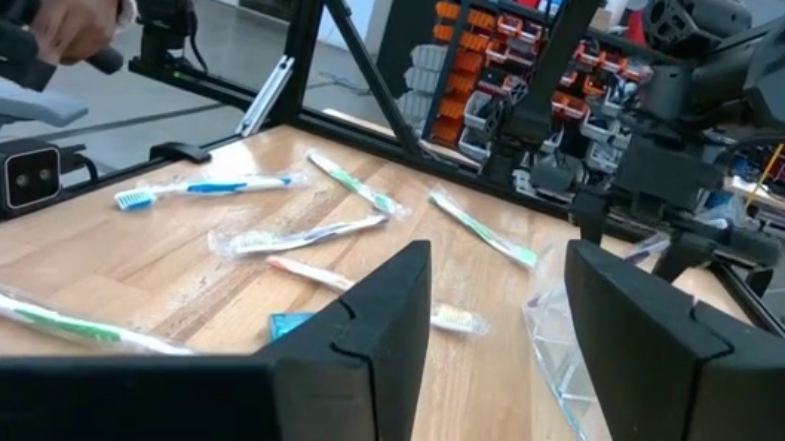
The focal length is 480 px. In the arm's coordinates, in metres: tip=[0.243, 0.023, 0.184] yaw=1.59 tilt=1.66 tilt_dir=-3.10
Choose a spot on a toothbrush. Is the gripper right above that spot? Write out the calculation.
Toothbrush: at (138, 198)
Going straight down, the gripper lands: below the picture
Error right in the picture: about -0.253 m
Error up in the picture: about 0.306 m
Picture right, in the arm's axes = (cos(yaw), sin(yaw)) = (cos(1.59), sin(1.59)) = (-0.019, 1.000)
Picture up, in the arm's axes = (-sin(yaw), cos(yaw)) = (-1.000, -0.019)
Move = error right * picture right + error up * picture up = -0.253 * (-0.019, 1.000) + 0.306 * (-1.000, -0.019) = (-0.301, -0.259) m
Target = tip + move = (0.243, 0.023) + (-0.301, -0.259) = (-0.058, -0.236) m
Distance to move = sqrt((-0.301)^2 + (-0.259)^2) = 0.397 m
Lined up (within 0.02 m)? 0.397 >= 0.02, so no
